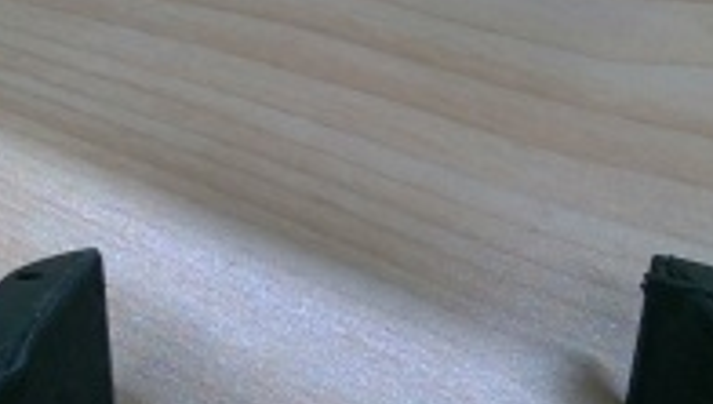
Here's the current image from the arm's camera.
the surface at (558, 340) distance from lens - 0.111 meters
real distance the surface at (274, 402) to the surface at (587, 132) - 0.067 meters
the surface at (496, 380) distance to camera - 0.107 meters
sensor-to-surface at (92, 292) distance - 0.085 meters
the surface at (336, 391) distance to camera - 0.104 meters
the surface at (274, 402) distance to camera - 0.103 meters
